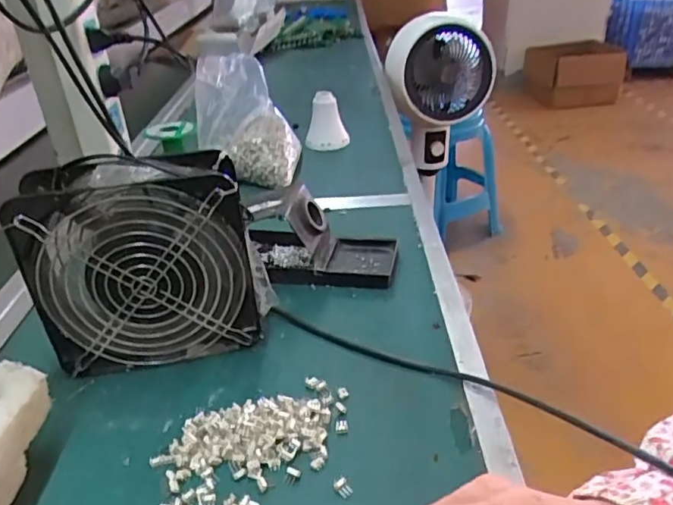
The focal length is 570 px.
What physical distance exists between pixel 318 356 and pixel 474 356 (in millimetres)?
119

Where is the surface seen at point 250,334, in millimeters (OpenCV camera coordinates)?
(-67, 64, 449)

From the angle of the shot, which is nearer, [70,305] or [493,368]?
[70,305]

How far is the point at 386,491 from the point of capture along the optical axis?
33.7 cm

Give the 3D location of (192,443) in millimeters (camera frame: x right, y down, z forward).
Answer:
(-91, 121, 364)

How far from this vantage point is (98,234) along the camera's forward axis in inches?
15.36

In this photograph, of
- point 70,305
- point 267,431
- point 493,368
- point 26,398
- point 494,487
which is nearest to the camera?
point 494,487

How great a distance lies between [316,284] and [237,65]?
1.071 feet

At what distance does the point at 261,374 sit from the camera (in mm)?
429

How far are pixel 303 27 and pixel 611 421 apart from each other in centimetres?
132.0

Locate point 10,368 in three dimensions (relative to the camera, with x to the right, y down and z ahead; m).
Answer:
(-0.198, 0.071, 0.356)

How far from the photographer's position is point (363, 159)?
3.445 ft

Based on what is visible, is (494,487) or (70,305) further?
(70,305)

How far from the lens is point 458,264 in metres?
1.862

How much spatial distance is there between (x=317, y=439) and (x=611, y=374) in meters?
1.353

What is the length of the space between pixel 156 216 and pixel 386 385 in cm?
20.0

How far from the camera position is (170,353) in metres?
0.444

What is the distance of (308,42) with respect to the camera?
1472 mm

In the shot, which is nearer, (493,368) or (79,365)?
(79,365)

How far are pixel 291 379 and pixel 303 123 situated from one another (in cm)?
84.3

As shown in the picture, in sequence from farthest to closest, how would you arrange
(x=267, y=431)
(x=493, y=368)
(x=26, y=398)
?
(x=493, y=368) → (x=267, y=431) → (x=26, y=398)

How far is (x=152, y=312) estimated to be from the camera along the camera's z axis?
420 mm

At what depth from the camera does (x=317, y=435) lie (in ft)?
1.209
